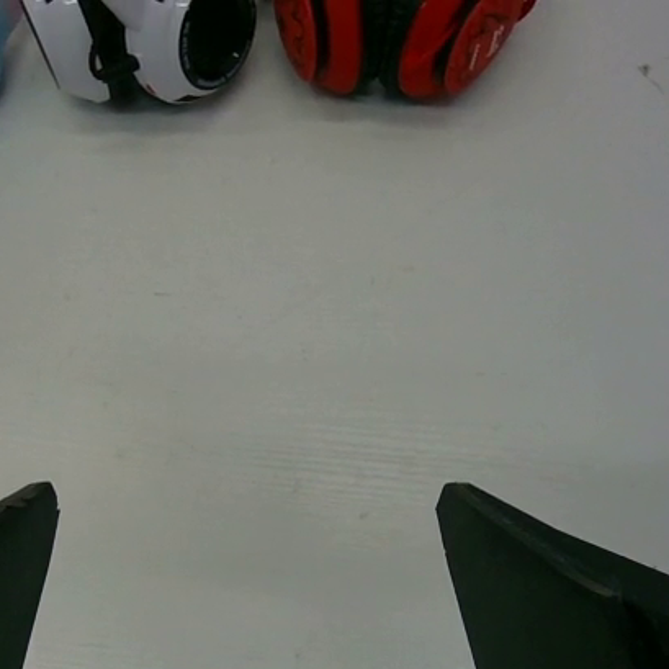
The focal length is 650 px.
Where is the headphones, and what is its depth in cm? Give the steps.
Pixel: (426, 48)
Endpoints: (285, 49), (499, 49)
Apparent span = 499 - 285 = 214 px
Real span ~ 12.7 cm
Depth = focal length * real span / apparent span = 650 * 12.7 / 214 = 38.6 cm
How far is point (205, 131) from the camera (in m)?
0.431
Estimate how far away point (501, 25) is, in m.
0.364
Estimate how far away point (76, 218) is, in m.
0.424
